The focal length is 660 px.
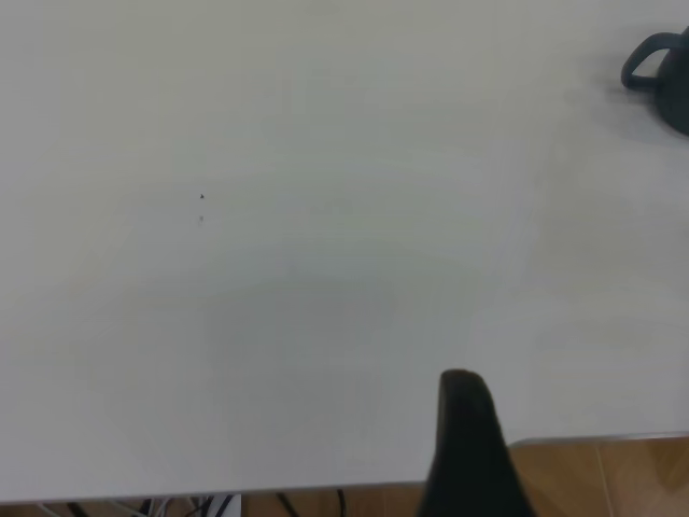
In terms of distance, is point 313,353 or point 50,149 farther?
point 50,149

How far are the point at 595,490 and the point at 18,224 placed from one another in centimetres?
111.2

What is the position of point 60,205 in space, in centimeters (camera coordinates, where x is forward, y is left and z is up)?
(54.5, 23.8, 5.0)

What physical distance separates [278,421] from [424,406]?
0.38m

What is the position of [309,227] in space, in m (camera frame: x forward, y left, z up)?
(0.536, 0.035, 0.031)

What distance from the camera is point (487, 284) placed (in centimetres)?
51.5

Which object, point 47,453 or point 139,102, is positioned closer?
point 47,453

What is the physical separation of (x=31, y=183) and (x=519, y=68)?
1.430 feet

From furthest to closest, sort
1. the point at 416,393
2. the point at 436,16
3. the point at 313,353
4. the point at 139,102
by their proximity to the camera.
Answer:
1. the point at 436,16
2. the point at 139,102
3. the point at 313,353
4. the point at 416,393

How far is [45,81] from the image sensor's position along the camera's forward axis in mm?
599

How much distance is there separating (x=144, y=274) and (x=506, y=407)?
293 mm

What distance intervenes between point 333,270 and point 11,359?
0.810 feet

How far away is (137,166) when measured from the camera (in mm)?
561

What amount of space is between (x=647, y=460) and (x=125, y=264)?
1.11m

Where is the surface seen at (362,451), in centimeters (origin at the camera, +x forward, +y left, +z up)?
(46.3, -0.7, -13.0)

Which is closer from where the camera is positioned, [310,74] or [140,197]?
[140,197]

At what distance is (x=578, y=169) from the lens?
1.833 ft

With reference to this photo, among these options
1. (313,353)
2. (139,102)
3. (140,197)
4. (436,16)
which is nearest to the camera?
(313,353)

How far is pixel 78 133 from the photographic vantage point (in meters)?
0.57

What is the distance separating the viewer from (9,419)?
474mm

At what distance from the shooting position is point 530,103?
587mm

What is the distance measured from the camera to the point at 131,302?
1.673 feet

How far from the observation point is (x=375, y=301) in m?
0.51
